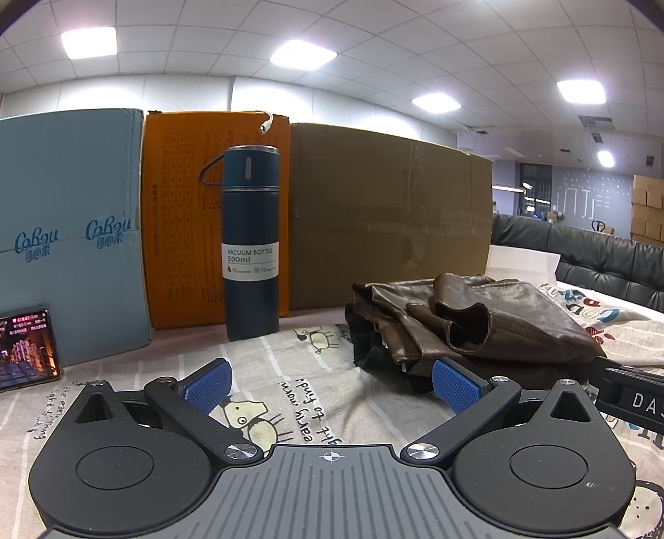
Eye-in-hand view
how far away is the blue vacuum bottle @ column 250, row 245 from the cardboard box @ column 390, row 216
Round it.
24 centimetres.
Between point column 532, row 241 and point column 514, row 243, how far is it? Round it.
12 centimetres.
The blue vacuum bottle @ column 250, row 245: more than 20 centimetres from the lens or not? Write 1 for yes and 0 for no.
1
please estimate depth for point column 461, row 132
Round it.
491 centimetres.
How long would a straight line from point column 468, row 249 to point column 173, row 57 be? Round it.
347 centimetres.
